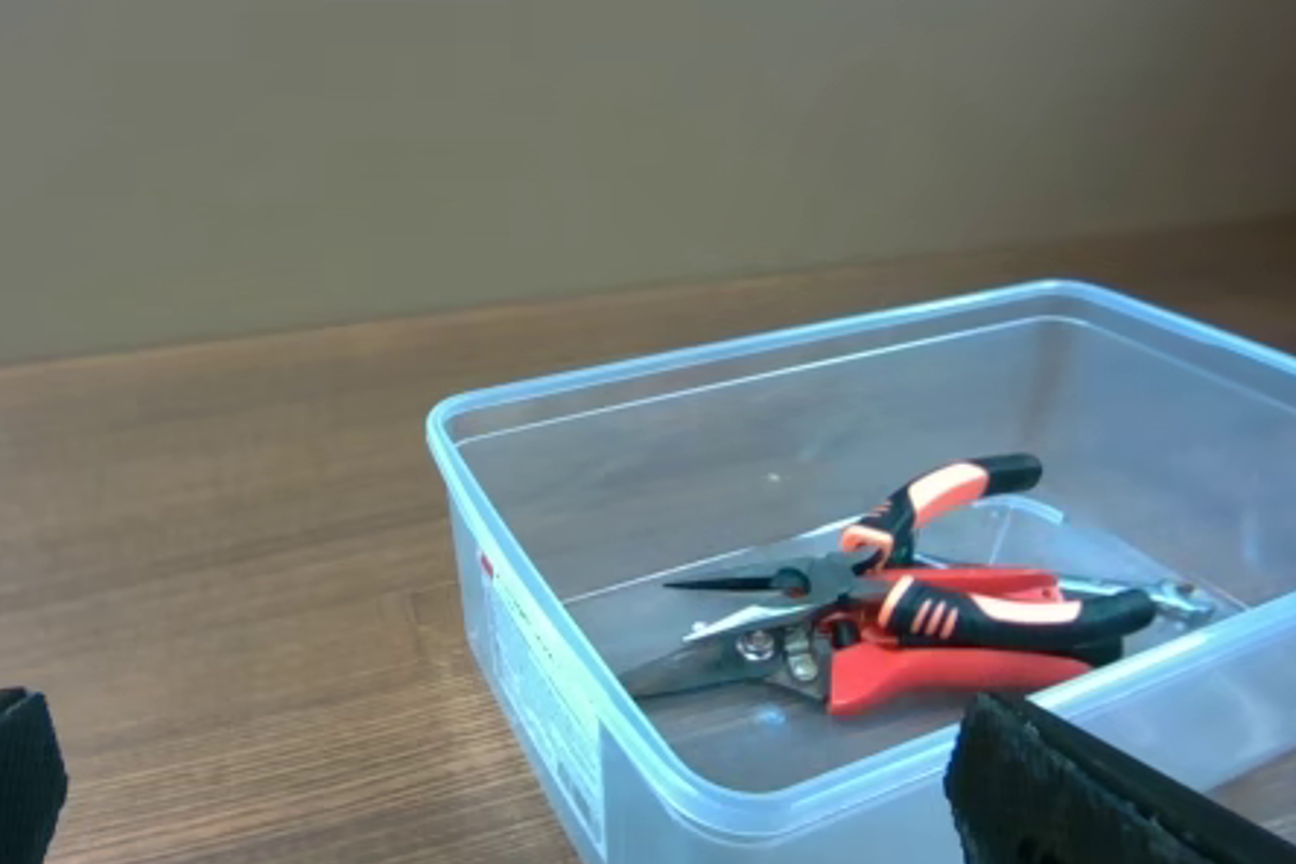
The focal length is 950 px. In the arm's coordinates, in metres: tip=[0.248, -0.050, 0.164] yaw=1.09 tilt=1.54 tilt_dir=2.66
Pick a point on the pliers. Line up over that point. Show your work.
Pliers: at (935, 605)
Spot straight below the gripper: below the picture
Gap right in the picture ≈ 0.148 m
Gap up in the picture ≈ 0.191 m
Picture right, in the arm's axes = (cos(yaw), sin(yaw)) = (cos(1.09), sin(1.09)) = (0.462, 0.887)
Picture up, in the arm's axes = (-sin(yaw), cos(yaw)) = (-0.887, 0.462)
Move = gap right * picture right + gap up * picture up = 0.148 * (0.462, 0.887) + 0.191 * (-0.887, 0.462) = (-0.101, 0.220) m
Goal = tip + move = (0.248, -0.050) + (-0.101, 0.220) = (0.147, 0.170) m
Length of the move = sqrt((-0.101)^2 + 0.220^2) = 0.242 m
Lined up before the move (within 0.02 m)? 0.242 >= 0.02, so no
